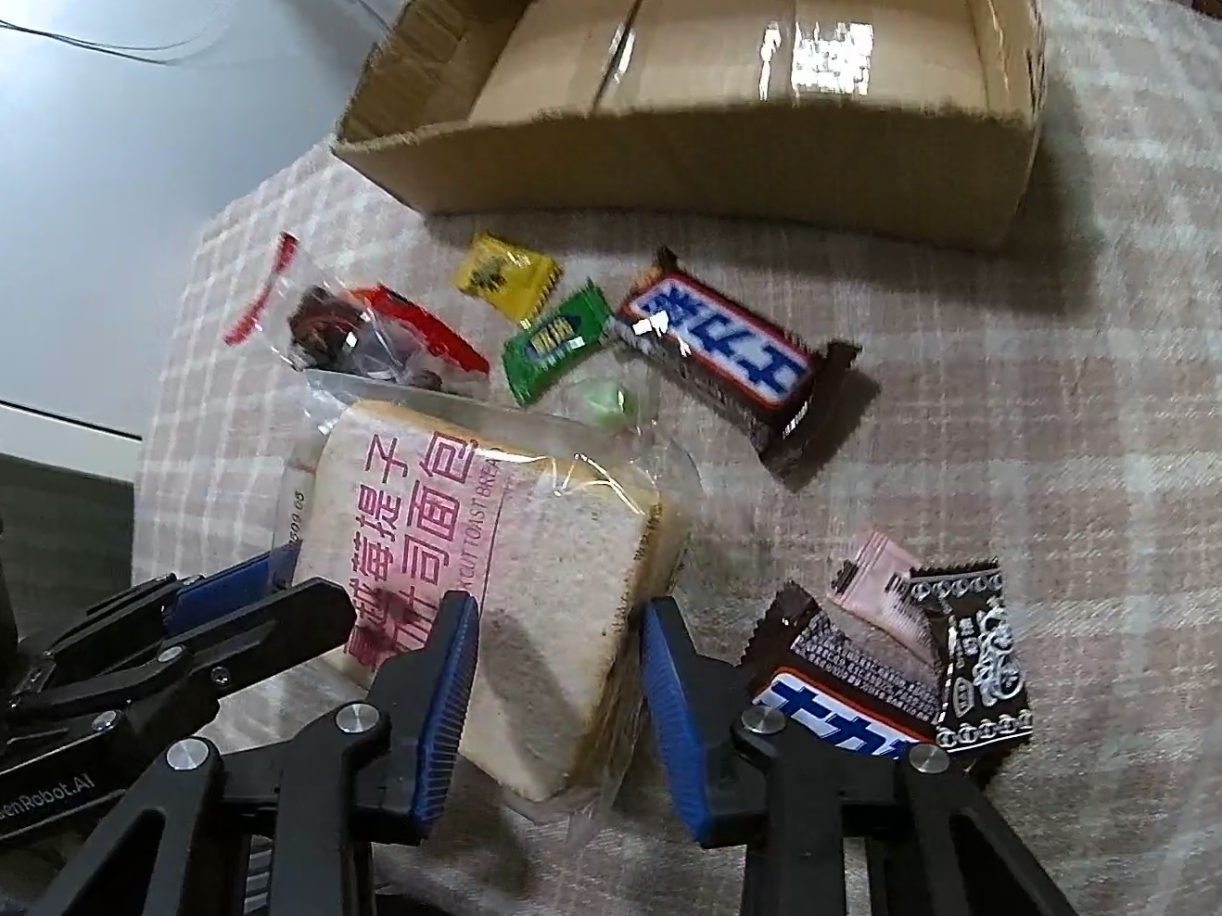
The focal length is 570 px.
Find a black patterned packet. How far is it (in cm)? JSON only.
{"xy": [975, 659], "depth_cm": 10.1}
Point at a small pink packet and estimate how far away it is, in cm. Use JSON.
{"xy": [883, 585], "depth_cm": 13.0}
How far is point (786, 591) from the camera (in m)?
0.14
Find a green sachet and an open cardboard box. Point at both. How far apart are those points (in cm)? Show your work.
Green sachet: pixel (558, 339), depth ~ 19.7 cm
Open cardboard box: pixel (734, 159), depth ~ 13.7 cm
Difference in the image plane ~ 6.4 cm
Depth difference = 19.7 - 13.7 = 6.0 cm
Straight-line distance = sqrt(difference in the image plane**2 + depth difference**2) = sqrt(6.4**2 + 6.0**2) = 8.8 cm
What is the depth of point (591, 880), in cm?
15.3
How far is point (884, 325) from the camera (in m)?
0.15
